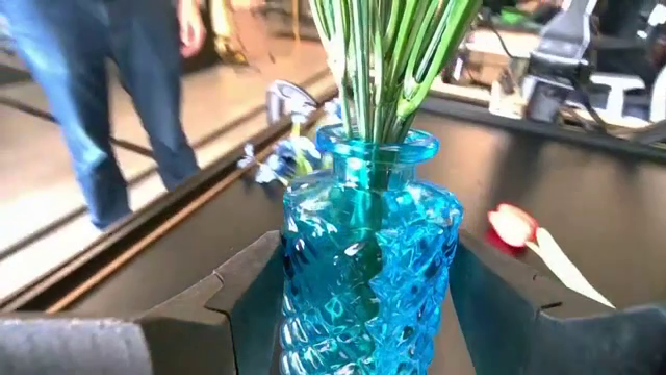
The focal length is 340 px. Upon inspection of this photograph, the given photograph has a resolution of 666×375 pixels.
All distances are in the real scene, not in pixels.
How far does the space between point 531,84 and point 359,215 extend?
0.606m

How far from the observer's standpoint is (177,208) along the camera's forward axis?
363 mm

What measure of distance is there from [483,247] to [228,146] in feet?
7.729

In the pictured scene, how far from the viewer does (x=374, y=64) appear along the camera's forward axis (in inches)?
3.21

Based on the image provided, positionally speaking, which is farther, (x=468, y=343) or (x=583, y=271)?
(x=583, y=271)

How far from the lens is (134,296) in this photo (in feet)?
0.895

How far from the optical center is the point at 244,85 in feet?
10.666

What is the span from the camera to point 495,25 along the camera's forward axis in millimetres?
1511

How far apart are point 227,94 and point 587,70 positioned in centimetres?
298.0

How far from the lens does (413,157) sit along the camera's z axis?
86mm

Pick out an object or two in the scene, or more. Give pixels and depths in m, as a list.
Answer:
- vase (363, 281): 0.084 m

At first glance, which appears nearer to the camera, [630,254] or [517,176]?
[630,254]

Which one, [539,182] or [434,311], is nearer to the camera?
[434,311]

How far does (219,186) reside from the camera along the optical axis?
403mm

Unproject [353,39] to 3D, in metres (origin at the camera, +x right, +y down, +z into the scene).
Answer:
(0.004, -0.037, 0.081)

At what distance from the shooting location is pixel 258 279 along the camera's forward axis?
7.3cm

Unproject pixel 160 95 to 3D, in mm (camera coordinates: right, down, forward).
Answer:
(-570, -311, 1095)

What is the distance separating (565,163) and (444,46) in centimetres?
53.7
